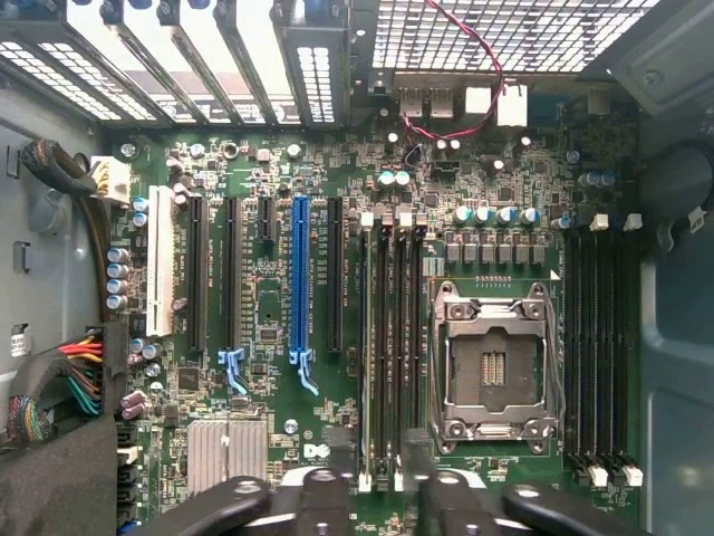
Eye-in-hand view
how far is it point [490, 392] to the ram at pixel [367, 336] 3.2 inches.
Estimate how far from the lens point [106, 373] is. 9.4 inches.
Of the two, point [639, 517] and point [269, 59], which one is farther back? Point [639, 517].
Can you measure the socket at pixel [491, 362] to point [639, 517]? 5.2 inches.
